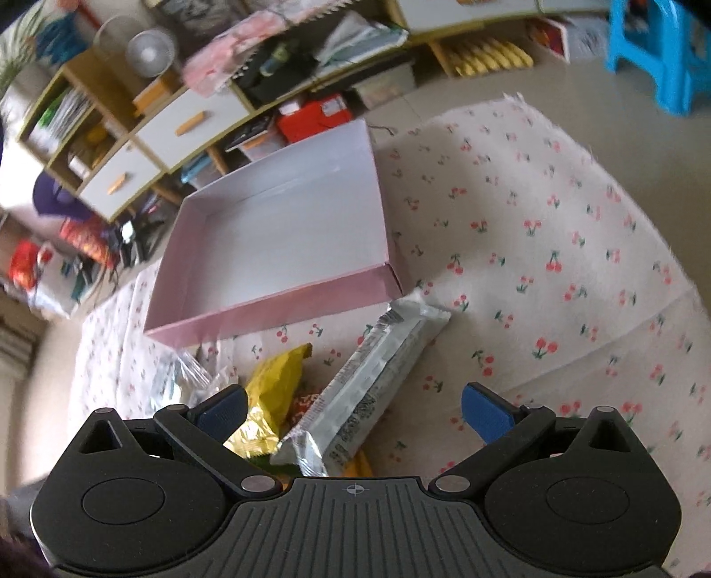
**Could you estimate how far the surface at (544,247) is from the camera?**
21.2 cm.

**Could you estimate how far the surface at (204,470) is from the camera?**
6.1 cm.

**Could you estimate how far the surface at (297,30) is from the camera?**
70.3 cm.

